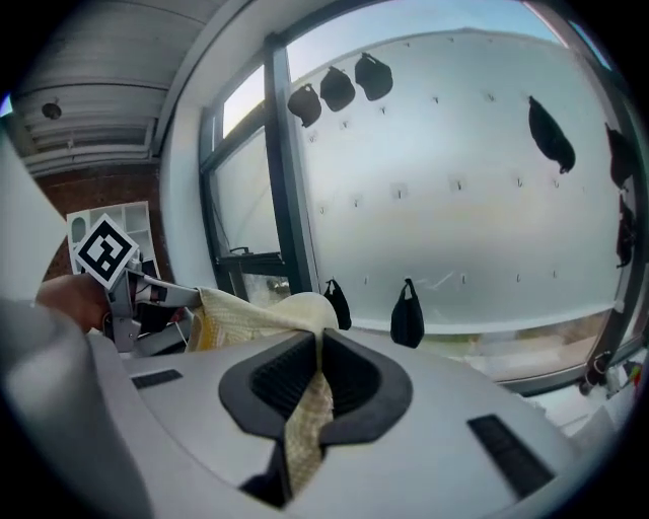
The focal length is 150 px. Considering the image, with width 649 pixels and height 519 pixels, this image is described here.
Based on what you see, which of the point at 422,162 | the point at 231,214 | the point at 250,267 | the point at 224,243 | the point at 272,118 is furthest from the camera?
the point at 224,243

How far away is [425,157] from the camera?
0.380 m

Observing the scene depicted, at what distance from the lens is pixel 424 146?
0.371 metres

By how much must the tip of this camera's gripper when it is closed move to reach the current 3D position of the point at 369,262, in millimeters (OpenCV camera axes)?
(188, -28, 453)

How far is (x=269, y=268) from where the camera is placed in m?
0.760

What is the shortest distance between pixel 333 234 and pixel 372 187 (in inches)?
9.30

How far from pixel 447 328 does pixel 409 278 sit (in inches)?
10.15

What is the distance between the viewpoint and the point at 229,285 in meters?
1.219

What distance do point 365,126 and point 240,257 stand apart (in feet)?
3.062

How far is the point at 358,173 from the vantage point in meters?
0.506

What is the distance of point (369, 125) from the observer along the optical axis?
1.433 feet

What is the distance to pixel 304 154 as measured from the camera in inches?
23.52

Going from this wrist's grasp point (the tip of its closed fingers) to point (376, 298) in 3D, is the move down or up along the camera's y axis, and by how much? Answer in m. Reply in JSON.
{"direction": "down", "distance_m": 0.118}

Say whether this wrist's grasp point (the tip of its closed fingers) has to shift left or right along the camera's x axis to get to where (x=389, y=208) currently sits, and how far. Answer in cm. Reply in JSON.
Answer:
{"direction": "right", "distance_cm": 23.9}

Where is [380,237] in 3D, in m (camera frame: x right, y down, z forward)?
(0.210, -0.063, 0.518)

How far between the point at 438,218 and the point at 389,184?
7.55 inches

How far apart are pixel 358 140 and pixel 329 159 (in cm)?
13.5

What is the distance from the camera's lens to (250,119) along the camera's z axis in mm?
632

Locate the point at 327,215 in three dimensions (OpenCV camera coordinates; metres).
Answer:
(0.023, -0.163, 0.609)

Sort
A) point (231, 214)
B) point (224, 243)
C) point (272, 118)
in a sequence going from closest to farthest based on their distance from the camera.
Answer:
point (272, 118)
point (231, 214)
point (224, 243)

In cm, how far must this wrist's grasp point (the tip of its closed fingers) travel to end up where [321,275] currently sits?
58.1

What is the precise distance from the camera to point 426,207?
0.418 m

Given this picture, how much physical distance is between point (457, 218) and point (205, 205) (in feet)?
5.068

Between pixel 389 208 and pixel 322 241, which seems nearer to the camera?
pixel 389 208

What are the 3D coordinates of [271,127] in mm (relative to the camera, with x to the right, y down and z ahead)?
(-222, -570, 545)

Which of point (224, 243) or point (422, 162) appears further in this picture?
point (224, 243)

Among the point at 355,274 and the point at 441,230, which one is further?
the point at 355,274
